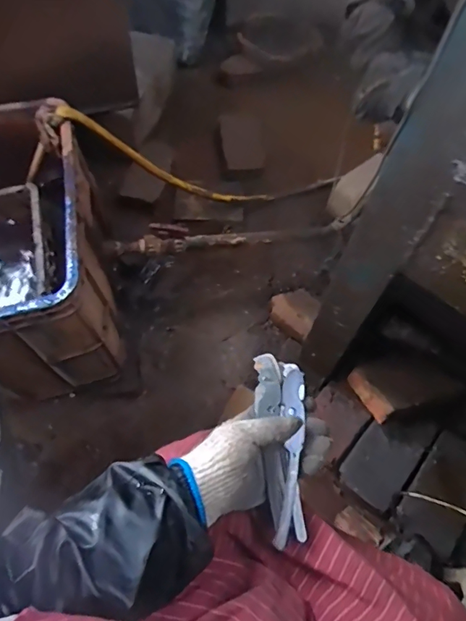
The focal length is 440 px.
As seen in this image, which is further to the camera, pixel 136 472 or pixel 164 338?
pixel 164 338

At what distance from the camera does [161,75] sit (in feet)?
4.20

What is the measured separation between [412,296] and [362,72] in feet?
1.67

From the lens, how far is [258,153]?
4.226ft

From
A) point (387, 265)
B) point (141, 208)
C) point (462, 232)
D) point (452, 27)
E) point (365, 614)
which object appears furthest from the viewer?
point (141, 208)

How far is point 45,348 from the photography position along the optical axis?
735mm

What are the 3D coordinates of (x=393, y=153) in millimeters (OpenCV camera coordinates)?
(175, -172, 477)

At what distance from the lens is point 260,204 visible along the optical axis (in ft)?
4.26

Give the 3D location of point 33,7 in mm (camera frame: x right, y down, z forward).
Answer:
(-437, -664, 958)

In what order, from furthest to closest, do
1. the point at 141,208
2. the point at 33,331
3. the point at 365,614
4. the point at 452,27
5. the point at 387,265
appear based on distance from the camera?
the point at 141,208
the point at 33,331
the point at 387,265
the point at 365,614
the point at 452,27

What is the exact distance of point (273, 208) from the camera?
1.31 meters

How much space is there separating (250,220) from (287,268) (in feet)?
0.82

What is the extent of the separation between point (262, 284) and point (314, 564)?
764mm

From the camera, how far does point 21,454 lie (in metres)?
0.75

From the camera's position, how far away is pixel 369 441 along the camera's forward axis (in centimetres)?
89.0

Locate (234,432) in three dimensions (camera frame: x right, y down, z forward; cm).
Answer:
(0.1, 11.9, 42.6)

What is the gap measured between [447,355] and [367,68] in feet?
2.10

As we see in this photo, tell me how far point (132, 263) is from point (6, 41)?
1.826 ft

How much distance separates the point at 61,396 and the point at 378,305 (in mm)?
777

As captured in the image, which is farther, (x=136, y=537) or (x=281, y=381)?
(x=281, y=381)

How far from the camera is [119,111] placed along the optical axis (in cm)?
112.3

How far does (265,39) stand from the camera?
5.355ft

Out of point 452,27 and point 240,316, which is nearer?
point 452,27
